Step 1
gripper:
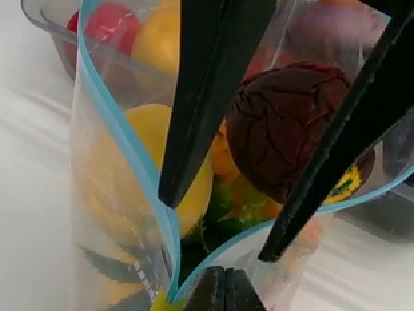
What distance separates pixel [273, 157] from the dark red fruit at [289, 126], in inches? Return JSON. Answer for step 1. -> {"result_in": 0.6}
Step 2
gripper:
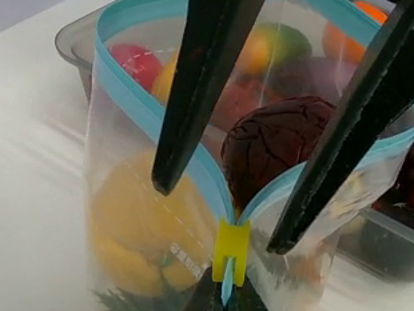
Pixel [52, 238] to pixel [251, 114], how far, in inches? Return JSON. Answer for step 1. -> {"result_in": 9.4}
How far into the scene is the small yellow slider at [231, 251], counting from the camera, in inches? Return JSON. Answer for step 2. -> {"result_in": 4.9}
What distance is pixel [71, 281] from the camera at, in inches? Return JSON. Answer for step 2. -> {"result_in": 16.3}
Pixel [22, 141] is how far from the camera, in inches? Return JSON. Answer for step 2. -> {"result_in": 20.9}
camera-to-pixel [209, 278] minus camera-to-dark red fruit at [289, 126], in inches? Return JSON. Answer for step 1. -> {"result_in": -3.7}
